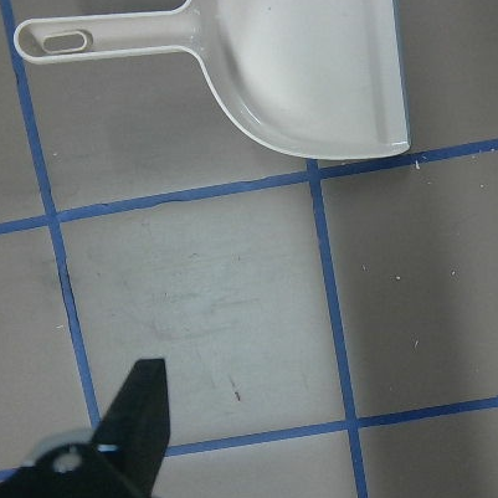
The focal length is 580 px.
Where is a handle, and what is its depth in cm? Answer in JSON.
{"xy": [132, 34], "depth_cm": 43.7}
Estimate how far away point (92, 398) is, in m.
0.55
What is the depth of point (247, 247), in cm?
52.8
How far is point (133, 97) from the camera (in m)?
0.51
